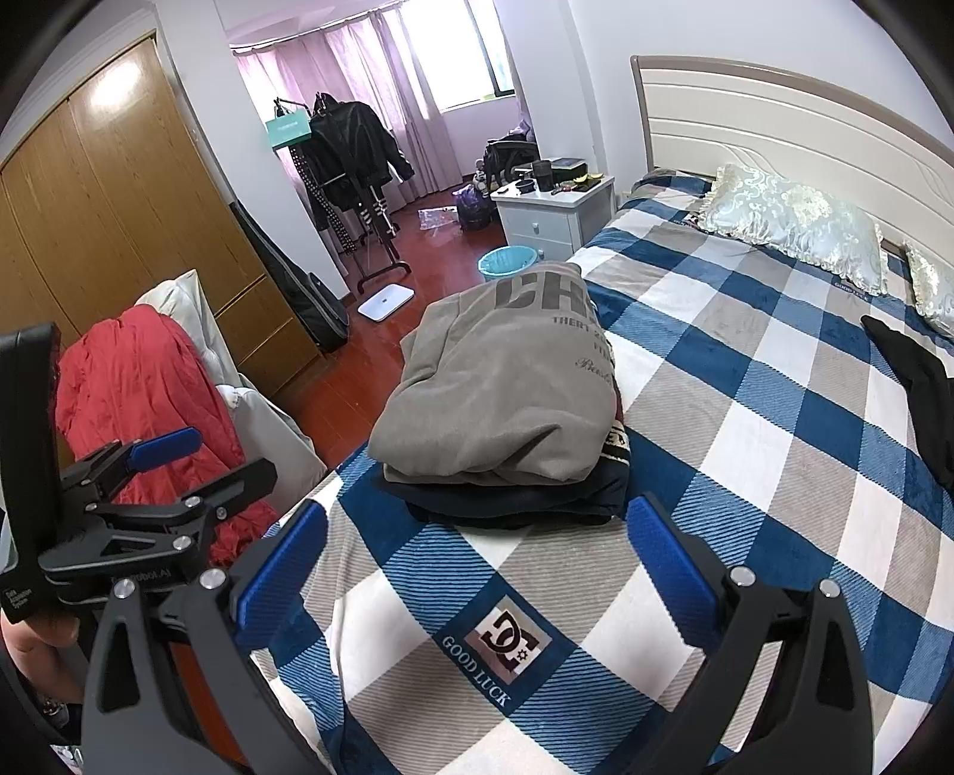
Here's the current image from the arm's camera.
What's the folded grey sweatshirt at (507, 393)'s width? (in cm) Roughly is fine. 26cm
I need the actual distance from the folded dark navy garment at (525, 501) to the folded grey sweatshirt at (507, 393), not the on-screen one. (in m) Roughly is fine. 0.13m
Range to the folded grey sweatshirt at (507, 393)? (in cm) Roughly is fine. 37cm
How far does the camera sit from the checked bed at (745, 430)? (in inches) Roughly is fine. 20in
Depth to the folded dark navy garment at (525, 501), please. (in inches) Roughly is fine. 16in
